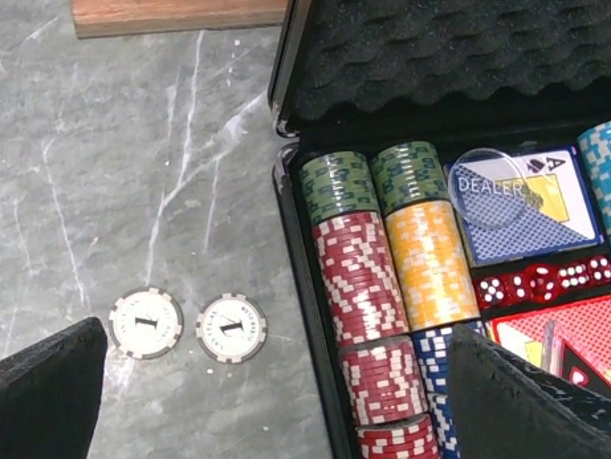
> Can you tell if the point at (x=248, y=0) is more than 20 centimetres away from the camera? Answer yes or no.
yes
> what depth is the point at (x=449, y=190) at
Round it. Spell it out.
thirty-four centimetres
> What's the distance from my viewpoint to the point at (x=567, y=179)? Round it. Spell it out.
thirty-six centimetres
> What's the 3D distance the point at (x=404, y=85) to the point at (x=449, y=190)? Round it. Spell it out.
seven centimetres
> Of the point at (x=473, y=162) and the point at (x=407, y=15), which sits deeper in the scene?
the point at (x=473, y=162)
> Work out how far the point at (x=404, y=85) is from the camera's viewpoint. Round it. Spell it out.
thirty-two centimetres
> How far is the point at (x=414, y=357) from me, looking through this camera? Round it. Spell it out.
thirty centimetres
